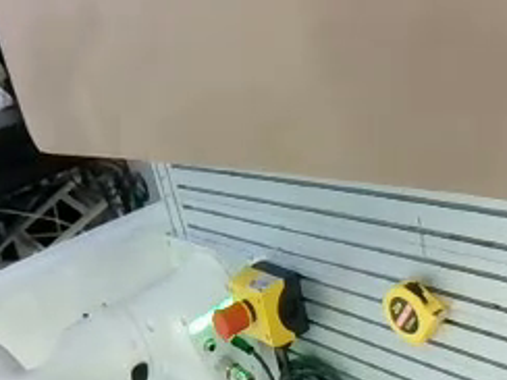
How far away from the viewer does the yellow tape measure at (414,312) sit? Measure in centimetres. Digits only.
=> 71.3
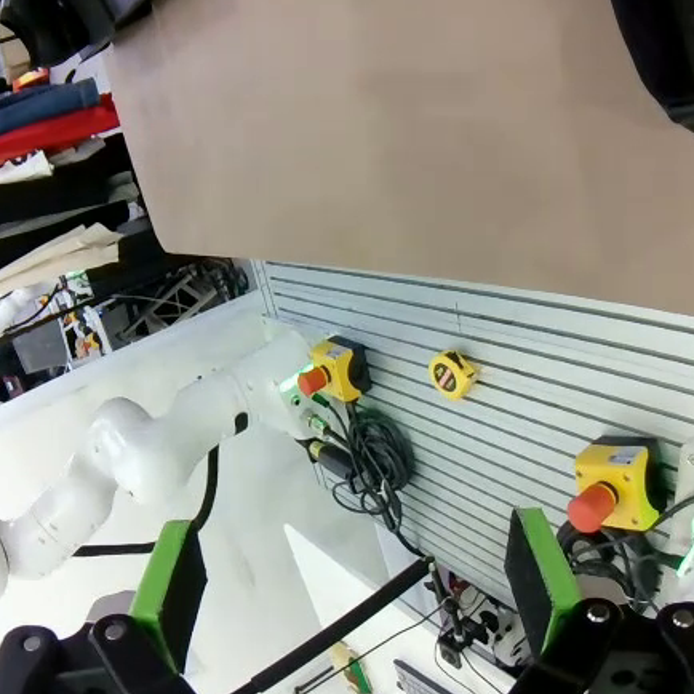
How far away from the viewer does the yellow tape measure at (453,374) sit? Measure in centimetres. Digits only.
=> 71.2
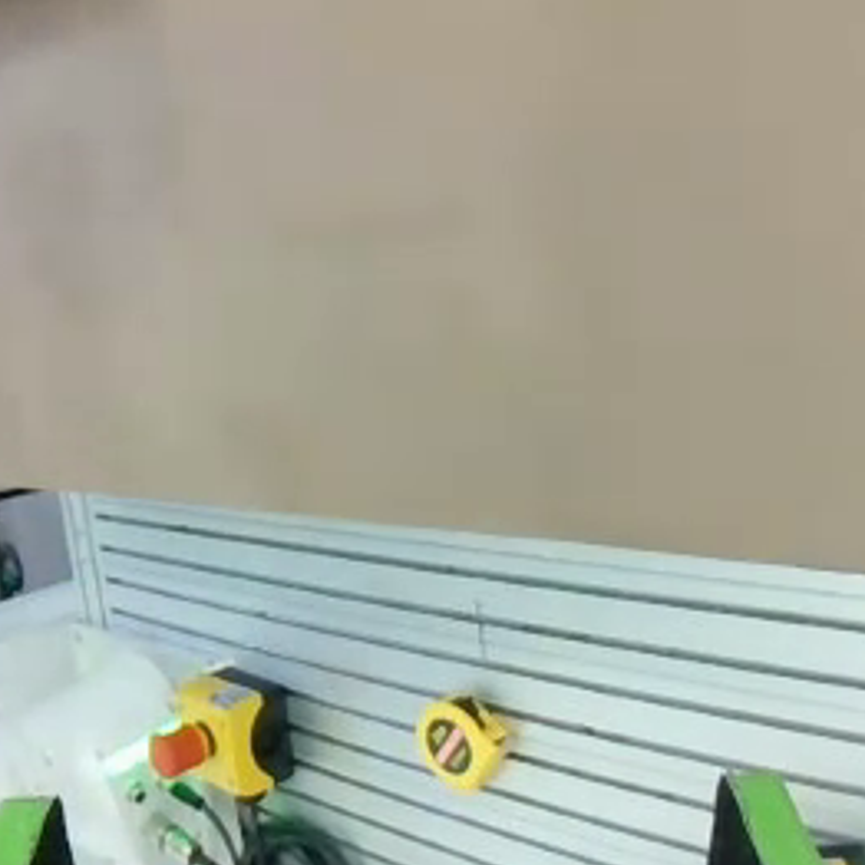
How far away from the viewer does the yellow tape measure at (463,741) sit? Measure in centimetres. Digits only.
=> 75.9
